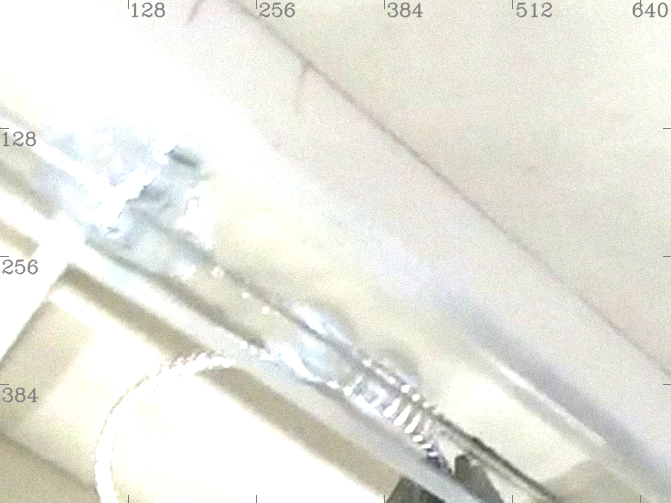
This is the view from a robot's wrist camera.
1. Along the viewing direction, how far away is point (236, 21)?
It's roughly 14.0 cm from the lens.
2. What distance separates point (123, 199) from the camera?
It's about 14.7 cm away.
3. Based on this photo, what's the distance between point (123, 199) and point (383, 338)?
Roughly 4.8 cm.
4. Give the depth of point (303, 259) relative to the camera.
It's 15.4 cm away.
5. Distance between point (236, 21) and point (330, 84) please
Close to 1.6 cm.
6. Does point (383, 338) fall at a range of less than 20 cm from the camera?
Yes.
